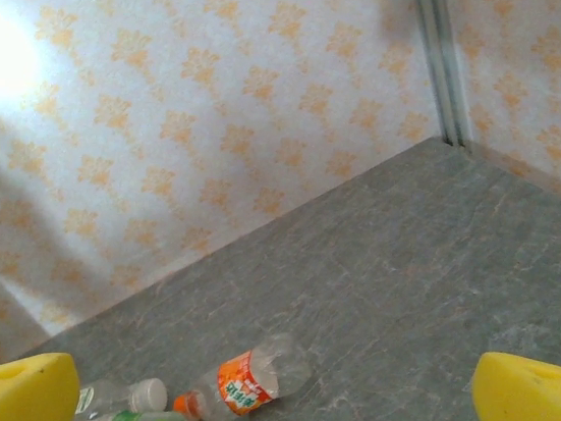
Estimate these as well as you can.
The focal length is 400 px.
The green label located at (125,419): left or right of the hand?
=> left
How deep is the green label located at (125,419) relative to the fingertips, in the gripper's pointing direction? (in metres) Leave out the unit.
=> 0.215
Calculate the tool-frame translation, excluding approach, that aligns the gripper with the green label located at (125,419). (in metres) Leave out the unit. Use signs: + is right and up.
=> [-0.156, -0.296]
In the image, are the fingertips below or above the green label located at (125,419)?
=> above
